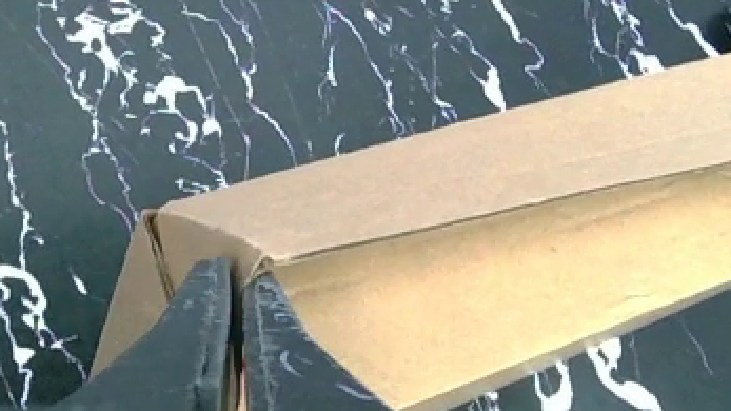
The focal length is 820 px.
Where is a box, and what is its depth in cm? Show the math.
Position in the image: (453, 258)
Endpoints: (481, 119), (547, 363)
Size in the image = sqrt((547 - 481)^2 + (363 - 119)^2) = 253 px
Real size ≈ 6.2 cm
Distance from the camera = focal length * real size / size in the image = 820 * 6.2 / 253 = 20.1 cm
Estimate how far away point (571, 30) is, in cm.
52.1
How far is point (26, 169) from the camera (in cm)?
38.6
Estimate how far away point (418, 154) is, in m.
0.188
